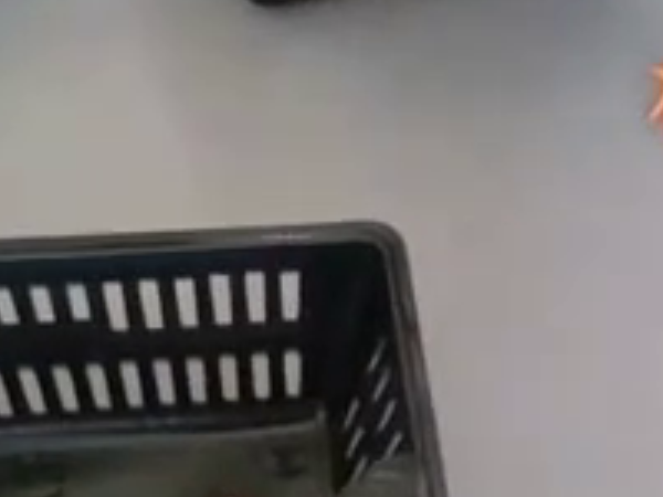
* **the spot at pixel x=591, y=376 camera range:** 252 mm
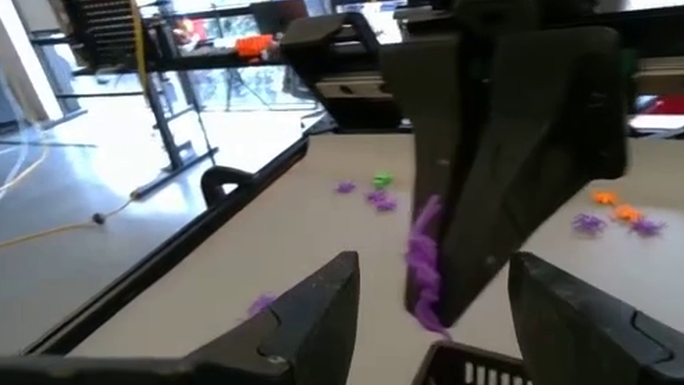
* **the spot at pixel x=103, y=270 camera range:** 2153 mm
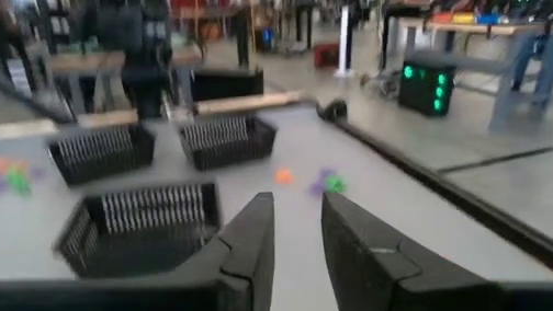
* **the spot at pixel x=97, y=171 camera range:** 519 mm
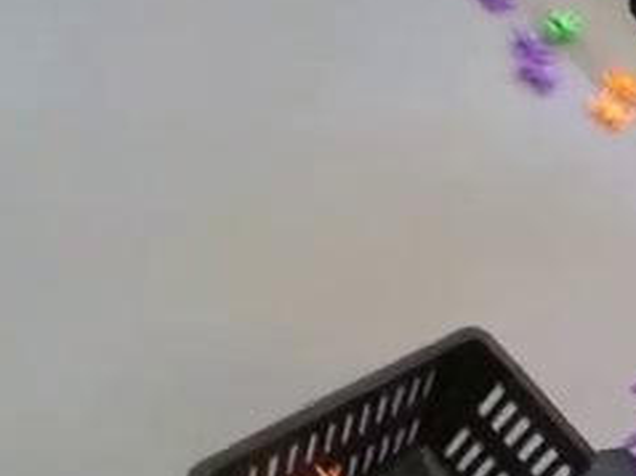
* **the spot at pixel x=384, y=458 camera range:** 298 mm
